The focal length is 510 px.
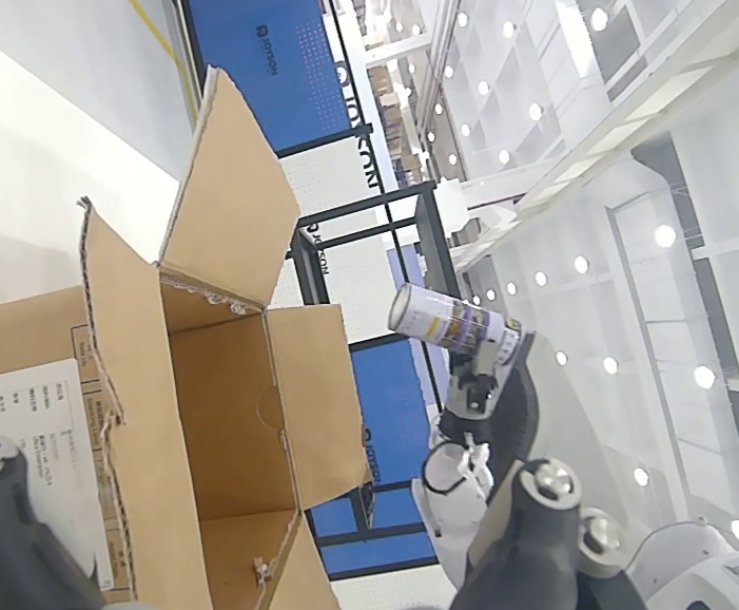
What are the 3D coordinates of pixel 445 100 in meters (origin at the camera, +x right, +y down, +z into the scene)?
(0.861, -2.345, 6.056)

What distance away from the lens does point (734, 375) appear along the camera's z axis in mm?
4901

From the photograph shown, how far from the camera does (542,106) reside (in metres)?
5.667

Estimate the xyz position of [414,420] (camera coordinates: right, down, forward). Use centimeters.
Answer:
(28.7, 74.6, 334.2)

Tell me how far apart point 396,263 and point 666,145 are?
3227mm

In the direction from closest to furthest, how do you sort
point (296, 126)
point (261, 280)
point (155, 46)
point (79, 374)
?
point (79, 374) → point (261, 280) → point (155, 46) → point (296, 126)

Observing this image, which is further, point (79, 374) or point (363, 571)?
point (363, 571)

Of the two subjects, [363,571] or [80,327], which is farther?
[363,571]

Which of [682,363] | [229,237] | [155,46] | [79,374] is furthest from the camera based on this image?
[682,363]

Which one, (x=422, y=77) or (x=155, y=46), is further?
(x=422, y=77)

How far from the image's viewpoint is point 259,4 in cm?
354.4

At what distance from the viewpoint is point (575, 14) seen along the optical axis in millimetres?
4880

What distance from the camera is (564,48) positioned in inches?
201.80

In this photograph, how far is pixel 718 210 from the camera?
15.634ft

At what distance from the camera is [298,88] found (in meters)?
3.539

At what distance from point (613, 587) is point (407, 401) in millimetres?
3321

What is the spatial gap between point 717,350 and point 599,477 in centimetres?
576.5

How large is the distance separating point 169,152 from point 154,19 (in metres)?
0.980

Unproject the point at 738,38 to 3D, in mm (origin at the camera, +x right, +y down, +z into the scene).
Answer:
(2719, -1964, 4069)

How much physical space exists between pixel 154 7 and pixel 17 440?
359.4 centimetres

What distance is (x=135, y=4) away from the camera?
267.2 centimetres

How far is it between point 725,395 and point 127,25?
18.324 ft

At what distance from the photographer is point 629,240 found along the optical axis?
549.8 centimetres
